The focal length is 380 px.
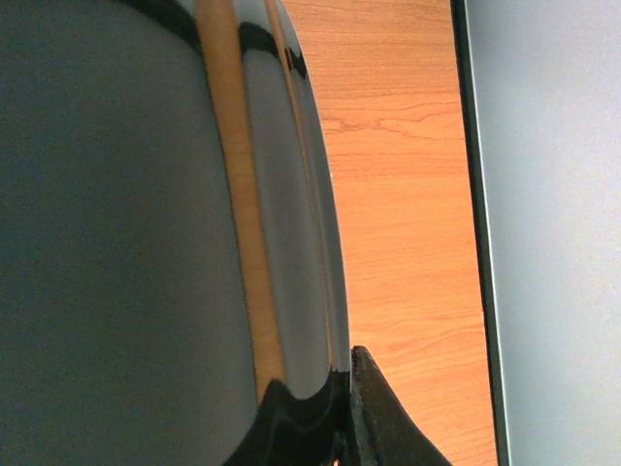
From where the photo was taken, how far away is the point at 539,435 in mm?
361

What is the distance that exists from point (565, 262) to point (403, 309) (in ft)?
0.479

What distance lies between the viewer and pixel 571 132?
309 mm

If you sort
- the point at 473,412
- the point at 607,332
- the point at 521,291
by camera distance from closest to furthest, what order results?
1. the point at 607,332
2. the point at 473,412
3. the point at 521,291

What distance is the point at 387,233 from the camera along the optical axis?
32.5 centimetres

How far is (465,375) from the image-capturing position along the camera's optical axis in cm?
33.5

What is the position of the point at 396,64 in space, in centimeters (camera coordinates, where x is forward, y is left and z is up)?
(33.8, -7.7, 14.9)

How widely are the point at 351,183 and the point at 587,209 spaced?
19.0 cm

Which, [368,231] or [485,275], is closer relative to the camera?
[368,231]

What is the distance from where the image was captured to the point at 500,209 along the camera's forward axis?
0.390 metres

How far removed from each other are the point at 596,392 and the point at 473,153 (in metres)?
0.241

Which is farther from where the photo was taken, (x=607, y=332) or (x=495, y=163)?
(x=495, y=163)

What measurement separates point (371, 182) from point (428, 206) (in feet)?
0.189

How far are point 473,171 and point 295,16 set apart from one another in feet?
0.770

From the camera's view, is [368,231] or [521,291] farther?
[521,291]

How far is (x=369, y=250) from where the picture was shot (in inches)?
12.59

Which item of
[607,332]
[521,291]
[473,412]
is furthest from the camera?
[521,291]

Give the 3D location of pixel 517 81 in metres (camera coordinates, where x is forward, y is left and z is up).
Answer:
(0.357, -0.197, 0.143)

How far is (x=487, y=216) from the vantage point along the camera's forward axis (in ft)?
1.332

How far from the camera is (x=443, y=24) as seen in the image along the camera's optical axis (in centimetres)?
35.1

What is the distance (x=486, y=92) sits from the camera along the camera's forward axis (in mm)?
396

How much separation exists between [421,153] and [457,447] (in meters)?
0.259

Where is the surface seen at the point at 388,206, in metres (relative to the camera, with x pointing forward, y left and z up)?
(0.327, -0.067, 0.021)
